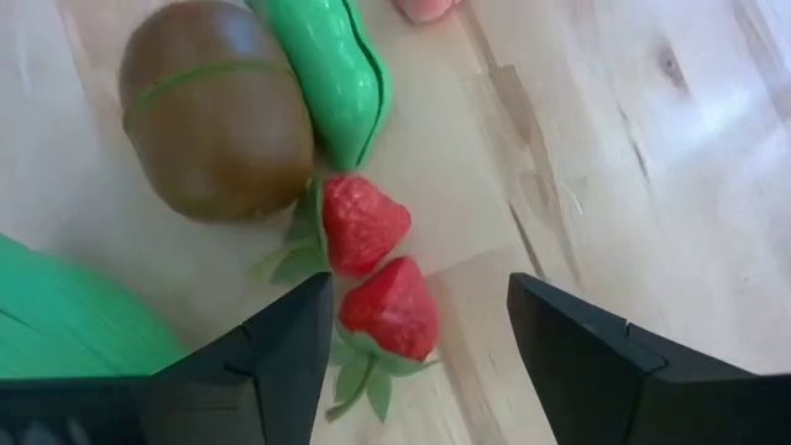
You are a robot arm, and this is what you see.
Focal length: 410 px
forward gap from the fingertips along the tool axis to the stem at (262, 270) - 29 mm
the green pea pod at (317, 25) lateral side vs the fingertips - Left
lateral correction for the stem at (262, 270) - 56 mm left
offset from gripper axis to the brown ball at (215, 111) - 55 mm left; 46 mm up
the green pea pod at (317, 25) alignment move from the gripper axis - 34 mm left; 69 mm up
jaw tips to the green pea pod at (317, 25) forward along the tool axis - 40 mm
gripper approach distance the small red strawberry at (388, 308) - 9 mm
